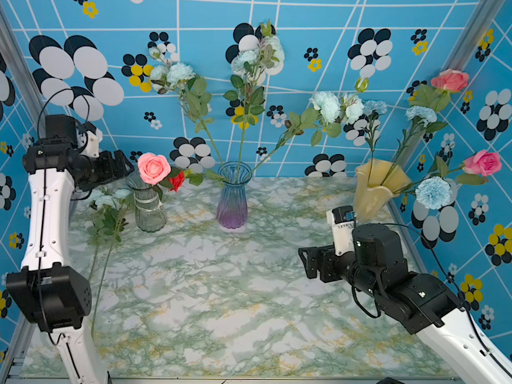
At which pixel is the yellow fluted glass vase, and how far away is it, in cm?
(376, 181), 100.1 cm
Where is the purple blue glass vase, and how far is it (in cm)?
(233, 204), 107.7 cm
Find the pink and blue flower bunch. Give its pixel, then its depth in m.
(432, 181), 0.743 m
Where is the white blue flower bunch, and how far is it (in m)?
(327, 112), 0.752 m
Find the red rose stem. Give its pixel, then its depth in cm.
(198, 178), 88.4 cm
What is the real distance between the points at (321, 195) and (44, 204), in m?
0.942
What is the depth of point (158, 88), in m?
0.914
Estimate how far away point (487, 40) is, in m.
0.817
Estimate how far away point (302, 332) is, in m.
0.882
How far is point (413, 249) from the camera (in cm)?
109.5
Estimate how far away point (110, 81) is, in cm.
95.8
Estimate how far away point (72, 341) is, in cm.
56.8
